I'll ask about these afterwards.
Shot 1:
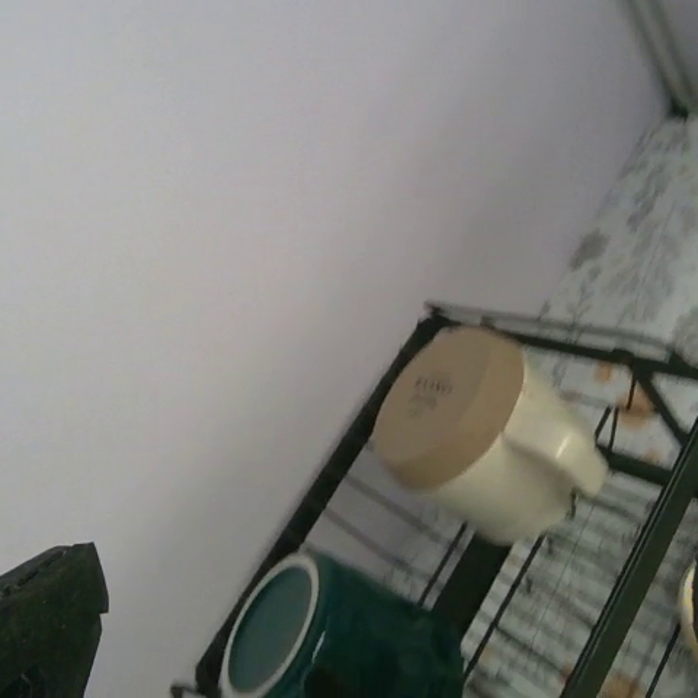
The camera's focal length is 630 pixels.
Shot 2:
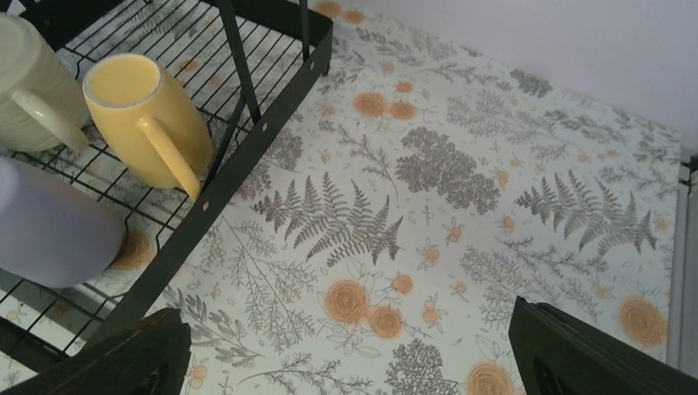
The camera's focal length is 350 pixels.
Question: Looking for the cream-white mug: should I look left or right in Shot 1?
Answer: right

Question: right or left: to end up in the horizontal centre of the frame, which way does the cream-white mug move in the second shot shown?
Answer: right

